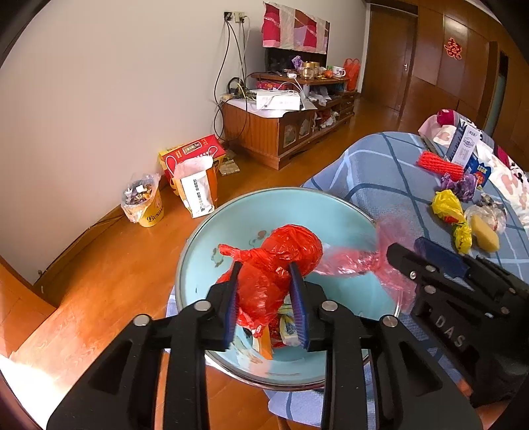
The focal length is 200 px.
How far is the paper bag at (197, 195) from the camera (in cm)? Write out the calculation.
Real size ~ 29.8 cm
Opposite edges: (190, 158), (201, 216)
Size in pixels = sqrt((201 - 190)**2 + (216 - 158)**2) = 59 px
Depth = focal length * real size / size in pixels = 200 * 29.8 / 59 = 101.0 cm
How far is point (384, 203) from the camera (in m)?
0.230
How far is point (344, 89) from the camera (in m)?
1.553
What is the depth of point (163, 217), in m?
1.023
